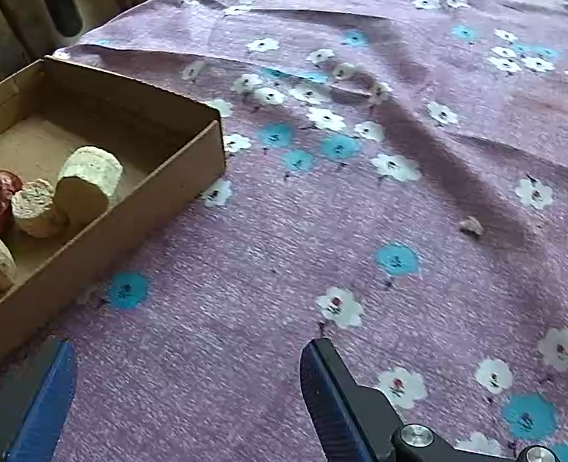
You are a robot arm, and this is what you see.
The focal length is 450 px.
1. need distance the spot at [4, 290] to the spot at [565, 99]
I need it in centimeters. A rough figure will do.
39 cm
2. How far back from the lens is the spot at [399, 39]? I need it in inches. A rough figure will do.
13 in
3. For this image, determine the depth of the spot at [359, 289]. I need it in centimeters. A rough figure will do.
20 cm
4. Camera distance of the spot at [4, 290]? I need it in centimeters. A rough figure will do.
20 cm
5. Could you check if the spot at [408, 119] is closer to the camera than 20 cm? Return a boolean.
false
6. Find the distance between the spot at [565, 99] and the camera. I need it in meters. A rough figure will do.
0.28 m
